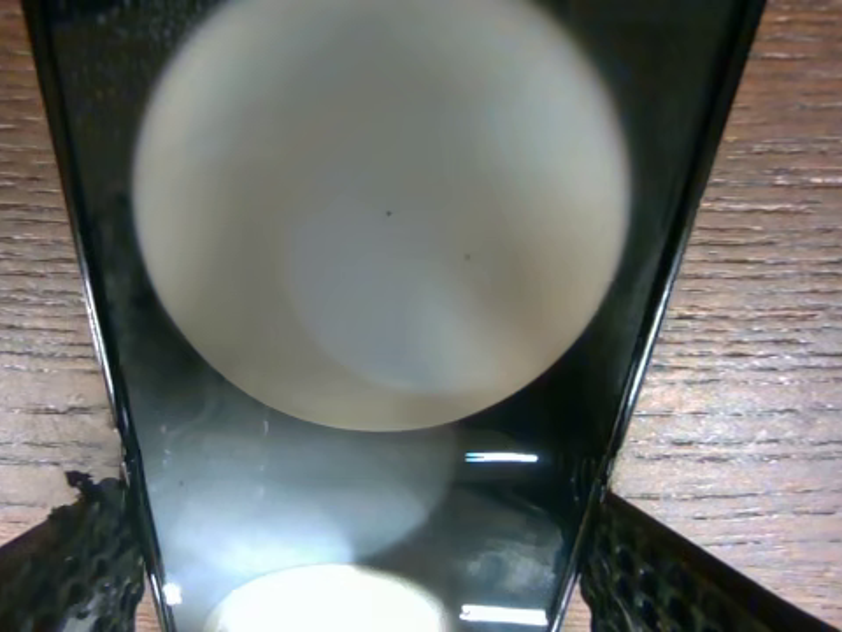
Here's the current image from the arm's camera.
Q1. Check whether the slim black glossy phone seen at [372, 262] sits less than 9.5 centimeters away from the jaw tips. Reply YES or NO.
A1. YES

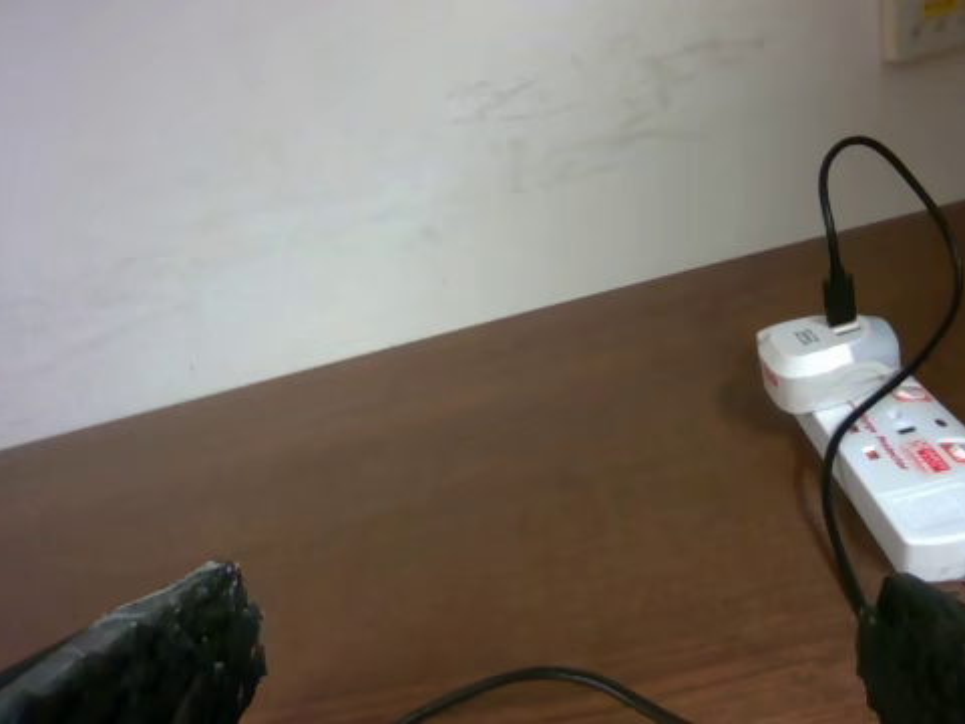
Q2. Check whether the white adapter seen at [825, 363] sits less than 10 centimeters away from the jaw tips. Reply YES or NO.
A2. NO

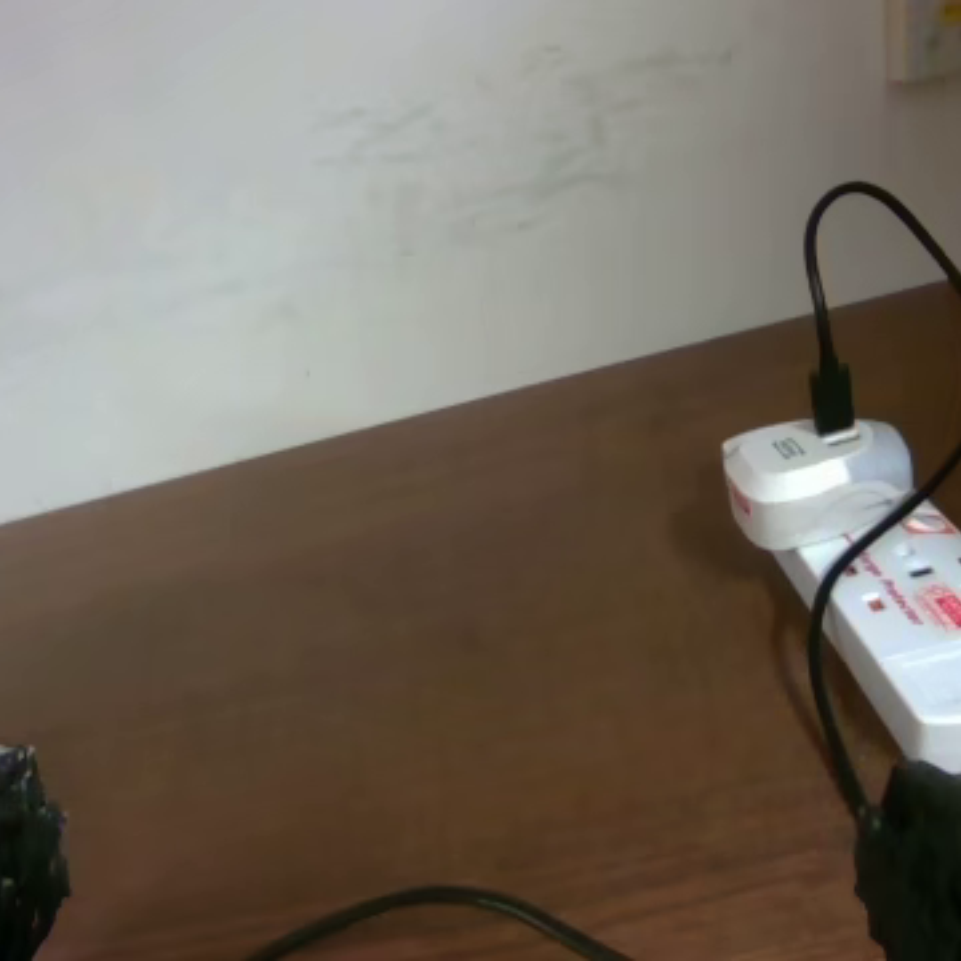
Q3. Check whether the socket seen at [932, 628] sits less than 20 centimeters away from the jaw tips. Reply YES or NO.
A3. NO

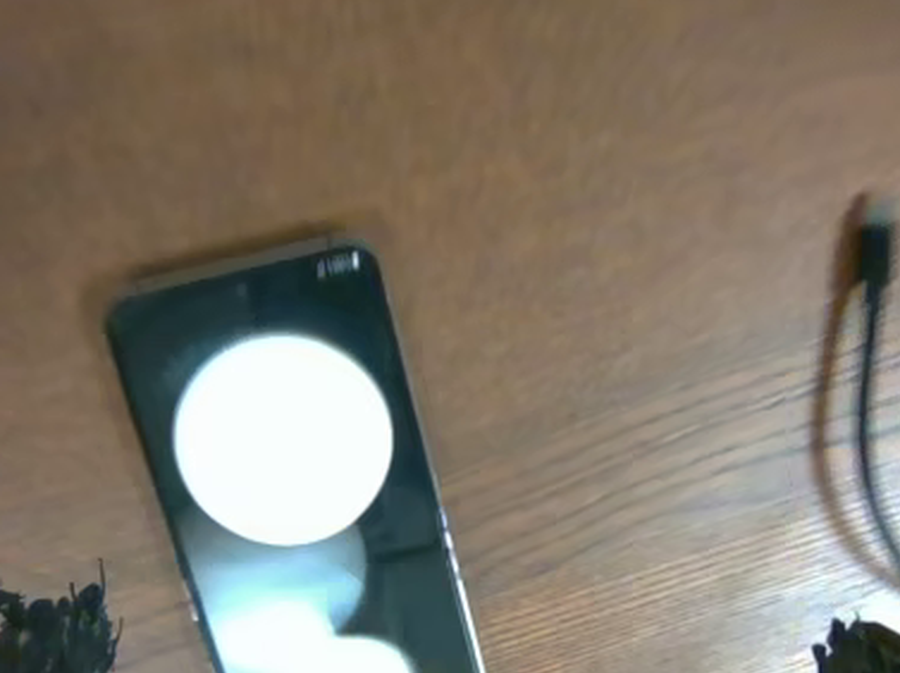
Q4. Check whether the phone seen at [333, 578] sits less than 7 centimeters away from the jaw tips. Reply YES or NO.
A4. NO

